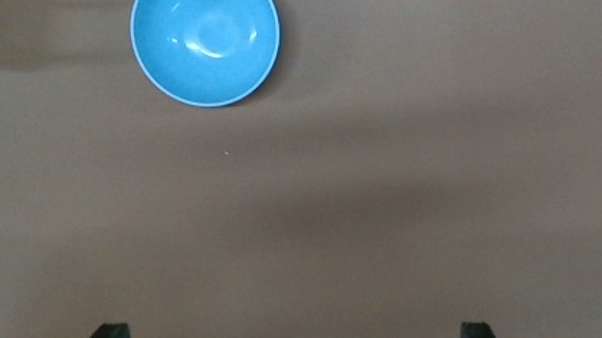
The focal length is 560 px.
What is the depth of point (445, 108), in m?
0.553
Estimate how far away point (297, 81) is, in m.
0.553
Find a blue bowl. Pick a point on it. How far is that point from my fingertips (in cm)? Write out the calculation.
Where the fingertips would meet: at (298, 334), depth ~ 16.4 cm
Blue bowl: at (205, 25), depth ~ 53.3 cm
Ahead = object depth - fingertip depth = 53.3 - 16.4 = 36.9 cm
Right of the fingertips ~ -11.2 cm
Down from the fingertips ~ -15.7 cm
Straight-line distance = sqrt(ahead**2 + right**2 + down**2) = sqrt(36.9**2 + (-11.2)**2 + (-15.7)**2) = 41.6 cm
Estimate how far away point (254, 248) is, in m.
0.589
